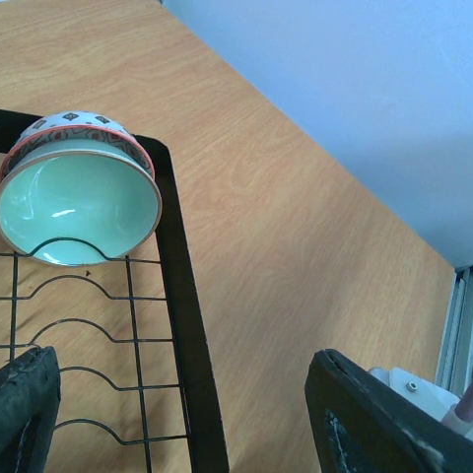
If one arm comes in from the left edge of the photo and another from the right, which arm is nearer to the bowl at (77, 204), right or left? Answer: Left
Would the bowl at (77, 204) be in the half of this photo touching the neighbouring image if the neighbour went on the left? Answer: Yes
